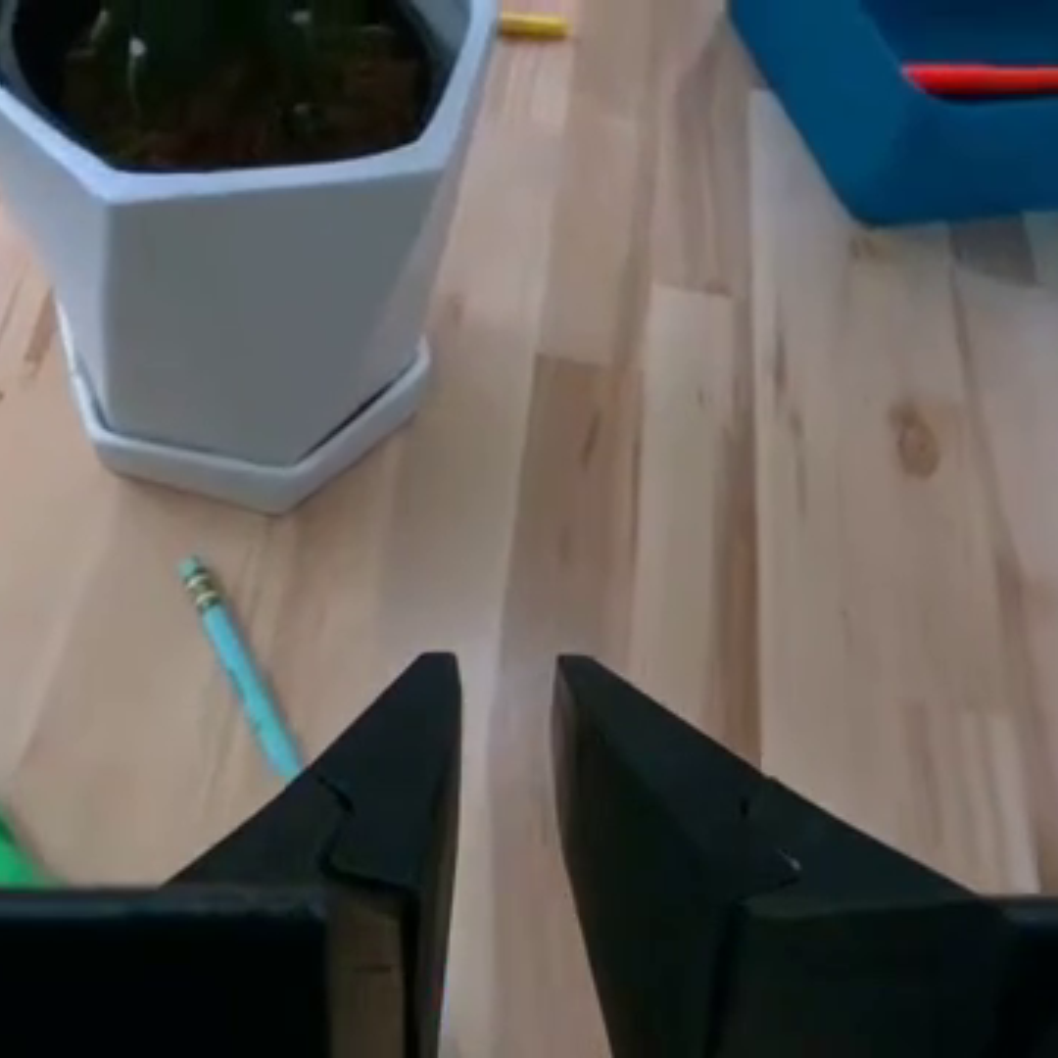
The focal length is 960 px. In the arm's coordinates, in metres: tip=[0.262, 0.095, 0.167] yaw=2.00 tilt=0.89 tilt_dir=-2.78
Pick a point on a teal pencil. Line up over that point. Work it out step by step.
Teal pencil: at (227, 642)
Going straight down, the gripper lands at: (414, 938)
Error right in the image ≈ -0.059 m
Error up in the image ≈ 0.084 m
Image right, in the arm's axes = (cos(yaw), sin(yaw)) = (cos(2.00), sin(2.00)) = (-0.416, 0.909)
Image up, in the arm's axes = (-sin(yaw), cos(yaw)) = (-0.909, -0.416)
Move = error right × image right + error up × image up = -0.059 × (-0.416, 0.909) + 0.084 × (-0.909, -0.416) = (-0.052, -0.089) m
New position = tip + move = (0.262, 0.095) + (-0.052, -0.089) = (0.210, 0.006) m
Length of the move = √((-0.052)² + (-0.089)²) = 0.103 m
Lined up already (within 0.02 m)? 0.103 ≥ 0.02, so no
